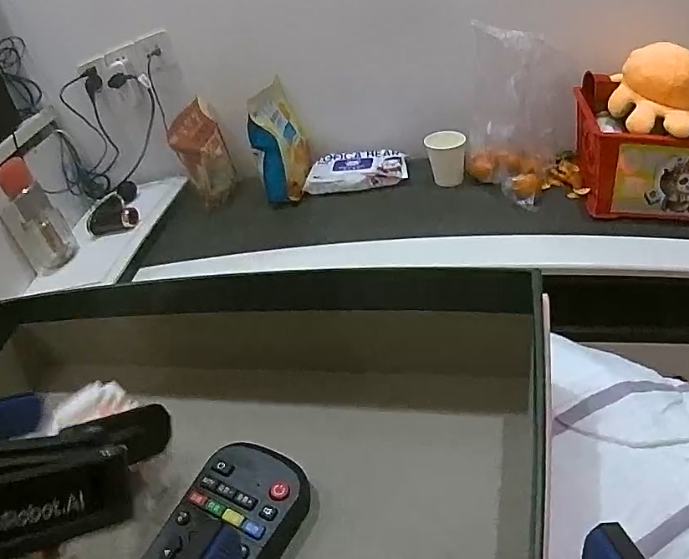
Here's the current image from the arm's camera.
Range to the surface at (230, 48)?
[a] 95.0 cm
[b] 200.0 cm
a

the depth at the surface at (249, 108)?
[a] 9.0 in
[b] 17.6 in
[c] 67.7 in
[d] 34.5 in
d

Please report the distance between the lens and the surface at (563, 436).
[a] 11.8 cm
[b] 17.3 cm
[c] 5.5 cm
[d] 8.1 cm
b

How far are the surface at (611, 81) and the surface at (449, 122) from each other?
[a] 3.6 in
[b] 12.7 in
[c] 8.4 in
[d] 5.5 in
b

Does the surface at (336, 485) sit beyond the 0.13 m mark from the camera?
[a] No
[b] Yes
b

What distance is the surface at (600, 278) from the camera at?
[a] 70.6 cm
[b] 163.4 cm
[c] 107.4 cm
a

